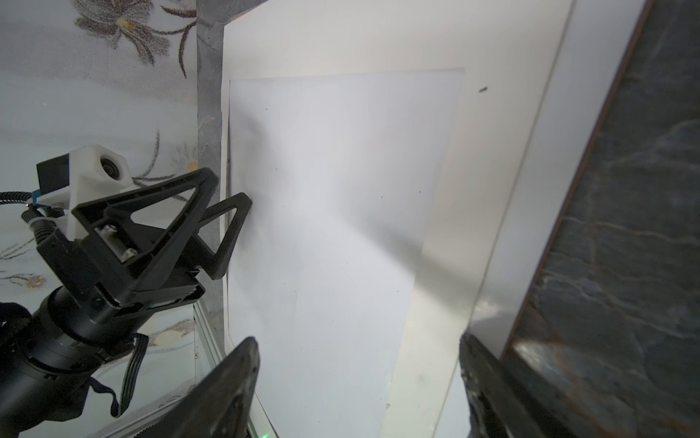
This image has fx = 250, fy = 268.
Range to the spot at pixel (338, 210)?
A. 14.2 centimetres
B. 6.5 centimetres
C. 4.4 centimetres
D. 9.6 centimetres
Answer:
A
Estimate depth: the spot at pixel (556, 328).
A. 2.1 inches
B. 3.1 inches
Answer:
B
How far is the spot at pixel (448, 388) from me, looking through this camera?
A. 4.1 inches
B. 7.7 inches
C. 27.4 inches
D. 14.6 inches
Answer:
A
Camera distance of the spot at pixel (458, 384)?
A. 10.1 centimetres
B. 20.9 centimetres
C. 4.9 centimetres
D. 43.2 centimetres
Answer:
A
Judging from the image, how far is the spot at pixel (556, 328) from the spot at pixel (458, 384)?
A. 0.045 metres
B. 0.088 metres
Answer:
A
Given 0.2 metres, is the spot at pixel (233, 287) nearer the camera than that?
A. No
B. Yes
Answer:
A
